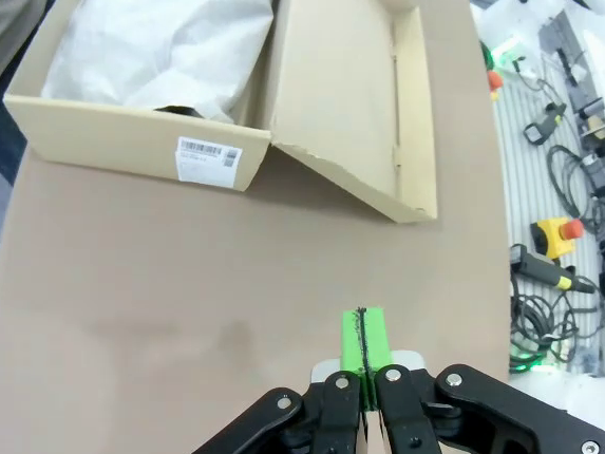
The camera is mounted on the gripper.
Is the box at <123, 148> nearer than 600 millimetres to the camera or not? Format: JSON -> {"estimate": true}
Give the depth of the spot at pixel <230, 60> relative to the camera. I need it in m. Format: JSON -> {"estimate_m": 0.294}
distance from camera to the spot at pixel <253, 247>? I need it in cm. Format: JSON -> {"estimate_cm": 36.7}
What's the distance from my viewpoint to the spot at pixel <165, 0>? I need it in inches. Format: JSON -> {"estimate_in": 11.2}
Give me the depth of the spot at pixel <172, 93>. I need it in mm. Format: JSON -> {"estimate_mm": 247}
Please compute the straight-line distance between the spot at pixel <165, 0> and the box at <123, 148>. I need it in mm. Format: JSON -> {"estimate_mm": 139}
